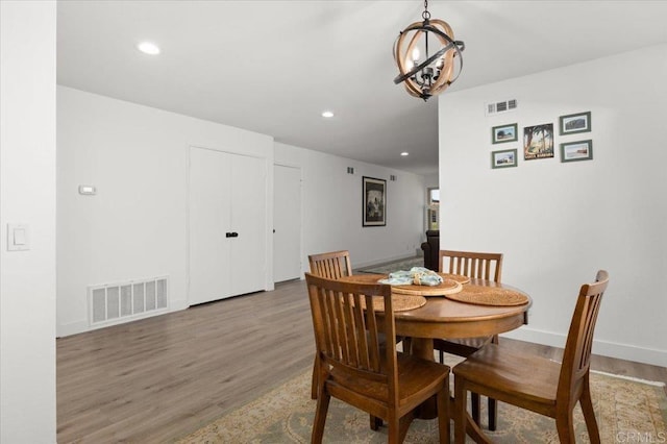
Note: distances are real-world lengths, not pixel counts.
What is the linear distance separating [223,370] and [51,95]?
6.81 ft

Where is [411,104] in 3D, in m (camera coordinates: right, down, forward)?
(0.93, -1.41, 4.02)

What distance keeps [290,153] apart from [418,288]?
4.77 m

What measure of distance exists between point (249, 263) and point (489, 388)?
4.20 meters

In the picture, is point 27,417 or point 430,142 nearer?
point 27,417

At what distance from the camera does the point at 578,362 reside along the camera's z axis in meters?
1.32

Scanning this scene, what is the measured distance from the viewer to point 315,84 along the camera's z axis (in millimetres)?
3383

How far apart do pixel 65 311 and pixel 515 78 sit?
16.5 ft

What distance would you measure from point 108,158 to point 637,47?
5.09 meters

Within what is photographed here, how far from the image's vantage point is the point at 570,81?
2998 mm

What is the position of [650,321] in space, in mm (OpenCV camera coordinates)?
(2555, 801, 2697)

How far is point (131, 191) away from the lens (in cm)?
389

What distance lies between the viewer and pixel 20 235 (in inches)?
56.1

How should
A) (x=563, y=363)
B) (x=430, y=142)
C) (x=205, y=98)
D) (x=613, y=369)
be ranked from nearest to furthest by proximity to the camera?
(x=563, y=363), (x=613, y=369), (x=205, y=98), (x=430, y=142)

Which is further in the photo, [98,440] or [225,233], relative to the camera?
[225,233]

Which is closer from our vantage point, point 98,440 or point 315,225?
point 98,440

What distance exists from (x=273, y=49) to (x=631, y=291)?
3.52 meters

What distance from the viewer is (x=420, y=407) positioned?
6.33ft

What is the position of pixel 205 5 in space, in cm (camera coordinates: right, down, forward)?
(-81, -138, 213)

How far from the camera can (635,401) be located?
6.89ft

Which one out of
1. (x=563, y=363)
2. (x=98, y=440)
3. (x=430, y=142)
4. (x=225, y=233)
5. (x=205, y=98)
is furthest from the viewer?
(x=430, y=142)

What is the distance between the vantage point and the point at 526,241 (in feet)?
10.5

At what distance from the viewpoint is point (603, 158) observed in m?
2.86
